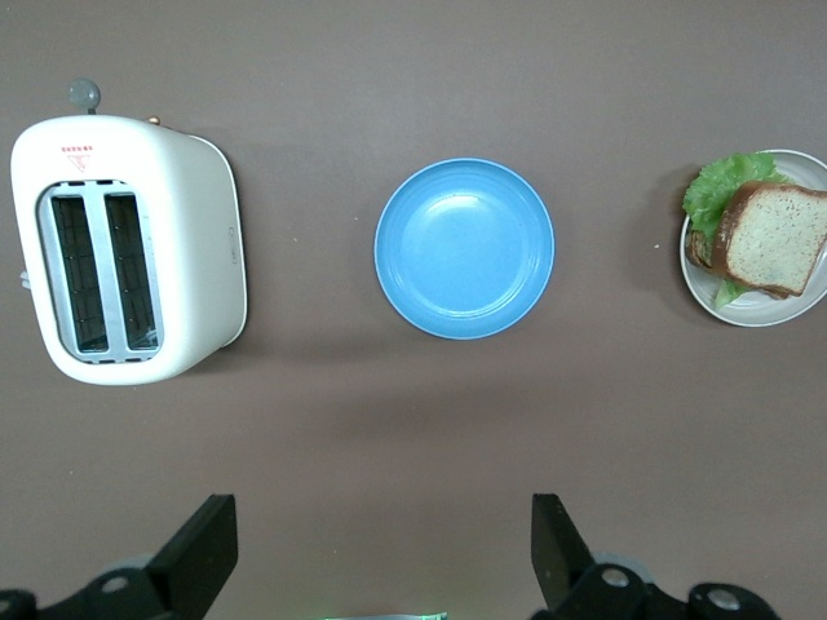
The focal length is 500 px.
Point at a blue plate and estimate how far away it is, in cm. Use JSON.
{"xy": [463, 251], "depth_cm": 56.9}
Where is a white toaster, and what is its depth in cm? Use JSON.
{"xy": [127, 203], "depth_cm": 41.3}
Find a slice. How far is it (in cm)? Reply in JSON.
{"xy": [768, 244], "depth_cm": 52.3}
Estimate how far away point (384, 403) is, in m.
0.61
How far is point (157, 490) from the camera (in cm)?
62.2
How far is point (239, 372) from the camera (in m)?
0.59
